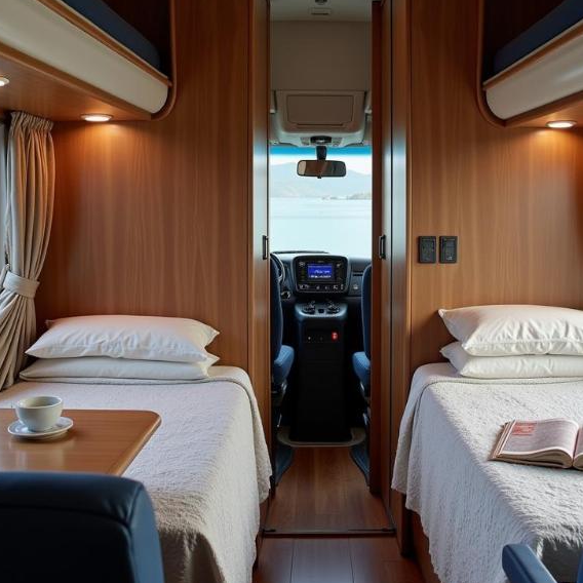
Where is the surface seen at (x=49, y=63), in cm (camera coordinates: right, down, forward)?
(-67, -63, 196)

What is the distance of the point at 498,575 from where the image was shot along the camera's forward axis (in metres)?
1.68

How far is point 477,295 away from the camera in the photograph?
3119 millimetres

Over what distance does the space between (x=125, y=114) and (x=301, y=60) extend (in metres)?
1.75

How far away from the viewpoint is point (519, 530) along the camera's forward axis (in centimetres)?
168

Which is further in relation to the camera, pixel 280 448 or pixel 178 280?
pixel 280 448

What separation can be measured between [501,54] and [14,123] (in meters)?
1.99

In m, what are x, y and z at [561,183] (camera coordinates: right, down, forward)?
(1.18, -0.47, 3.13)

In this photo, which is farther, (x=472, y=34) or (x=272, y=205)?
(x=272, y=205)

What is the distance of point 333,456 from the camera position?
4.51 metres

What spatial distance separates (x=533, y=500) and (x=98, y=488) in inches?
50.8

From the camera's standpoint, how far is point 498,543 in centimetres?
180

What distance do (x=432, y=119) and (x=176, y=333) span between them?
1396mm

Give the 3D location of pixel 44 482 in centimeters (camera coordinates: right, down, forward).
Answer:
(-27, 21, 81)

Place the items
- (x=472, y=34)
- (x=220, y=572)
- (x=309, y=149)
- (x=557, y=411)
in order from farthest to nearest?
1. (x=309, y=149)
2. (x=472, y=34)
3. (x=557, y=411)
4. (x=220, y=572)

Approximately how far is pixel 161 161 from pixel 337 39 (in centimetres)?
175

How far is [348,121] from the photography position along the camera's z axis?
4.52m

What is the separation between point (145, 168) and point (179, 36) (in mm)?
587

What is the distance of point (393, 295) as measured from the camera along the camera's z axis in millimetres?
3415

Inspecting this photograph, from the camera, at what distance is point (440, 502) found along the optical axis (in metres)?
2.41

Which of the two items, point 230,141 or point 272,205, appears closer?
point 230,141

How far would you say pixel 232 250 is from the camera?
3.13 m

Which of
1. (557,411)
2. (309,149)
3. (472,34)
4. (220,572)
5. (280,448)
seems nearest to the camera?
(220,572)
